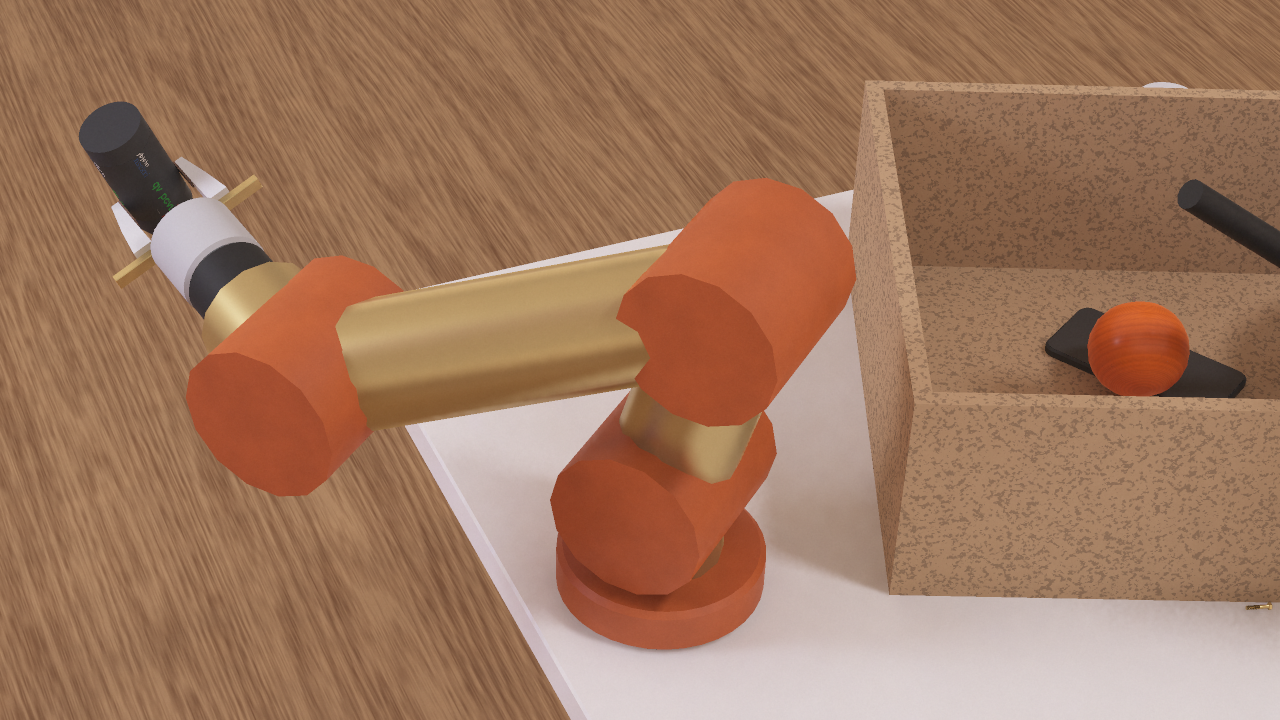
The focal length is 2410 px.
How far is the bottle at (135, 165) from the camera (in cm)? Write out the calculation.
Actual size ~ 8.6 cm
Opposite edges: (97, 109), (166, 212)
Apparent size = sqrt((166 - 97)**2 + (212 - 109)**2) = 124 px
Distance = focal length * actual size / apparent size = 2410 * 8.6 / 124 = 167.1 cm
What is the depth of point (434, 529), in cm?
266.8
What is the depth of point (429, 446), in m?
1.780
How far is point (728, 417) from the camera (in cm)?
147.1
